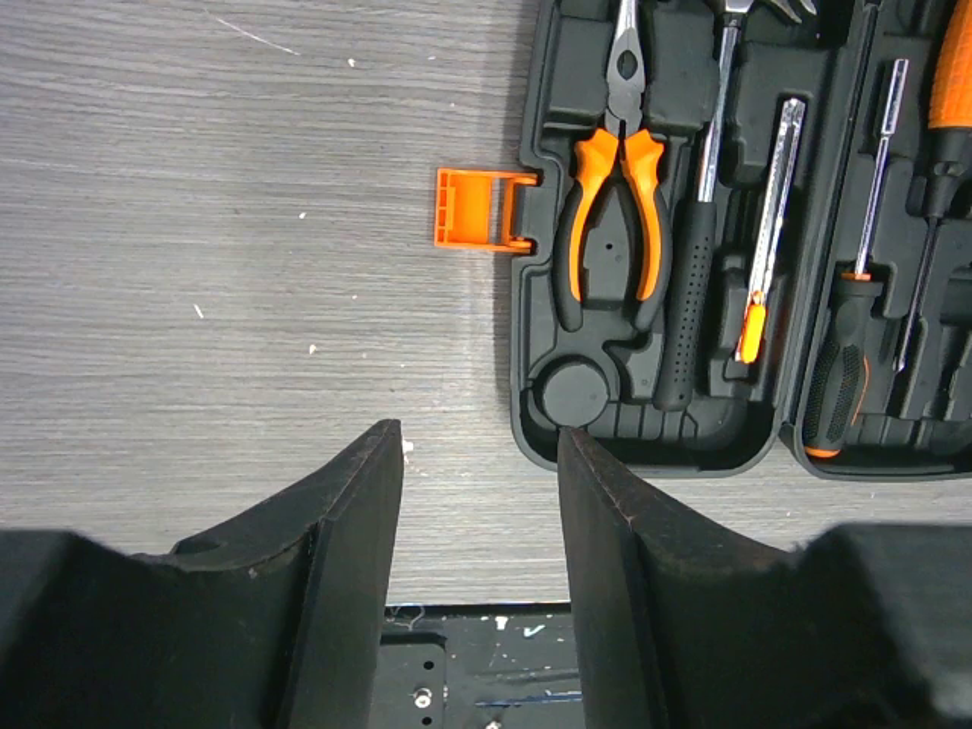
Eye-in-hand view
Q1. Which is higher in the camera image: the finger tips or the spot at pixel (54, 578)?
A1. the finger tips

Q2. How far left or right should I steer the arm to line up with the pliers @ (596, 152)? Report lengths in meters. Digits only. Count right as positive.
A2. 0.051

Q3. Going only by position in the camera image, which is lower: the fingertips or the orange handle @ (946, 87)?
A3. the fingertips

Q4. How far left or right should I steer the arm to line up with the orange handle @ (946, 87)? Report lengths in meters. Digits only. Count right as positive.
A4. 0.221

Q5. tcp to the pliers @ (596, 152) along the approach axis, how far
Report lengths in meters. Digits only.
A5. 0.163

